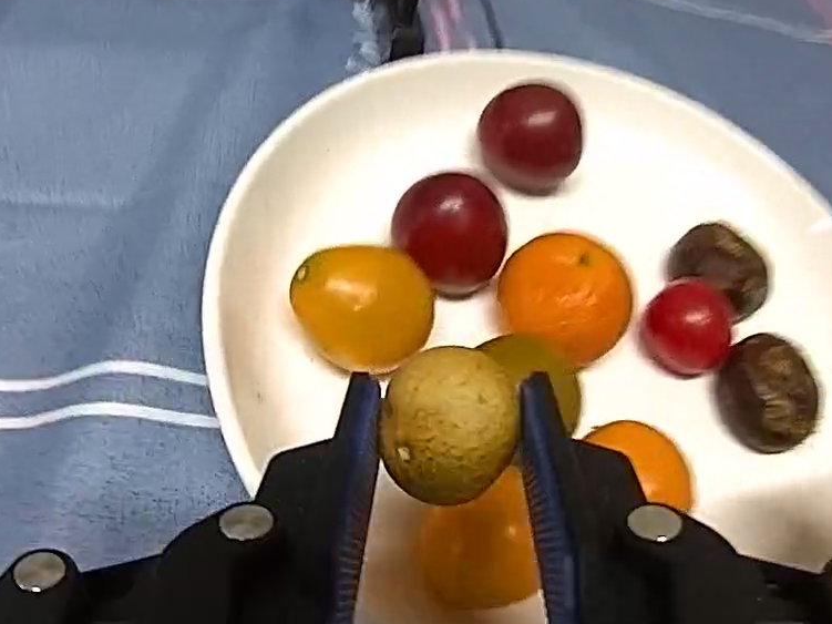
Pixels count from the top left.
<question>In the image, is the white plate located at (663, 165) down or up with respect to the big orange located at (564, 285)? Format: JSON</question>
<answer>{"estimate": "up"}</answer>
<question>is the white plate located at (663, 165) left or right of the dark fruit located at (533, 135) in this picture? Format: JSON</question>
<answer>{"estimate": "right"}</answer>
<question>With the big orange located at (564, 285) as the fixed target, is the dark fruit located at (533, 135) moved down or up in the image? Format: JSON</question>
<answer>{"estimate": "down"}</answer>
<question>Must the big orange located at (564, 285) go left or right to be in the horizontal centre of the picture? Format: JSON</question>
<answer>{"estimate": "left"}</answer>
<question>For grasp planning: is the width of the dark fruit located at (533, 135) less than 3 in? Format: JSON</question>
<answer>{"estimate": true}</answer>
